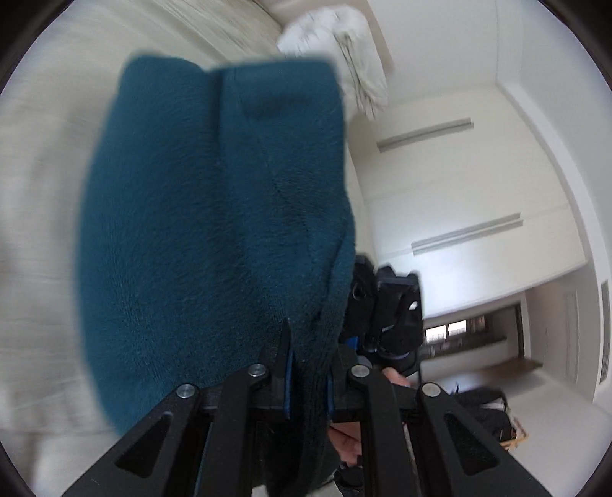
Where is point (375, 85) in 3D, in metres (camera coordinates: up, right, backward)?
(0.965, 0.378, -0.950)

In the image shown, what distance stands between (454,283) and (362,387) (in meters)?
1.824

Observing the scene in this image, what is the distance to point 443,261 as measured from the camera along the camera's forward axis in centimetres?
158.4

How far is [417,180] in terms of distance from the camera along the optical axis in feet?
5.802

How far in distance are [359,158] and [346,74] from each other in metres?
1.220

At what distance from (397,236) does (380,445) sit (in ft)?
6.291

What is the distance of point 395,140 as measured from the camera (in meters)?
1.911

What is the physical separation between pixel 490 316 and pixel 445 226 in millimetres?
2001

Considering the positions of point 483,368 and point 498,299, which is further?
point 483,368

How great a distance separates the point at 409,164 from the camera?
5.978 ft

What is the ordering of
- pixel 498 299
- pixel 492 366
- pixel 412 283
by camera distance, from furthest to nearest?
pixel 492 366, pixel 498 299, pixel 412 283

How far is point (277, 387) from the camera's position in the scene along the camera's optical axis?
7.4cm

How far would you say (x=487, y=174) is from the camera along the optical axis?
57.25 inches

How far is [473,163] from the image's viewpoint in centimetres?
152.6

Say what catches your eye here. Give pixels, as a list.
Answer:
- teal fleece garment (214, 229)
- white pillow (344, 50)

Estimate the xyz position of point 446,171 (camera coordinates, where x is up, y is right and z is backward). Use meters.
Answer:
(0.804, 1.213, -1.648)

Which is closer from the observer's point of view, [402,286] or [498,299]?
[402,286]

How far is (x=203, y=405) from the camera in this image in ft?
0.211
